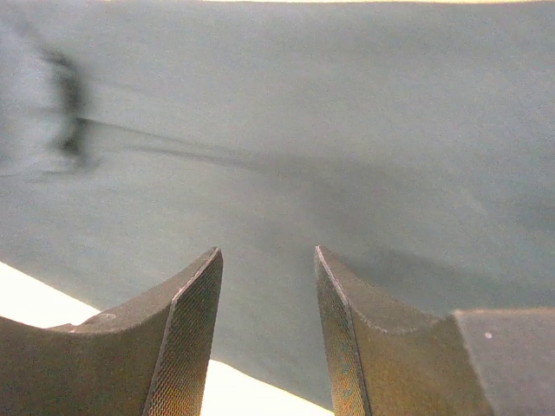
Input: Say which is nearer to the lens: point column 508, row 160 or point column 211, row 399. Answer in a sentence.
Output: Depth-wise, of point column 508, row 160 and point column 211, row 399, the nearer is point column 508, row 160.
Input: Say which is nearer to the lens: point column 258, row 61 or point column 541, row 345. Answer in a sentence.
Output: Depth-wise, of point column 258, row 61 and point column 541, row 345, the nearer is point column 541, row 345.
Input: Where along the depth axis is point column 191, row 90, counting from the camera? Tell me briefly.
Output: Point column 191, row 90 is at a depth of 23.6 centimeters.
Input: distance camera point column 142, row 166
Answer in a sentence.
Output: Point column 142, row 166 lies at roughly 25.4 centimeters from the camera.
Input: Please estimate how far point column 258, row 61 lies from point column 541, row 345. Answer in a sentence.
Output: The segment joining point column 258, row 61 and point column 541, row 345 has a length of 21.7 centimeters.
Input: depth from camera for point column 141, row 21
Answer in a sentence.
Output: The camera sees point column 141, row 21 at a depth of 25.0 centimeters.
